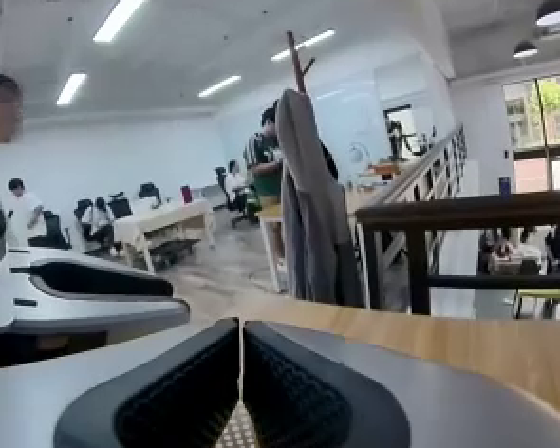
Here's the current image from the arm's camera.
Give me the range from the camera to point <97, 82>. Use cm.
425
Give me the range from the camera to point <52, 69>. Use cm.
329
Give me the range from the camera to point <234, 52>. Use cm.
521
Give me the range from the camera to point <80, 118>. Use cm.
418
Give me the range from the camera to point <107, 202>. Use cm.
469
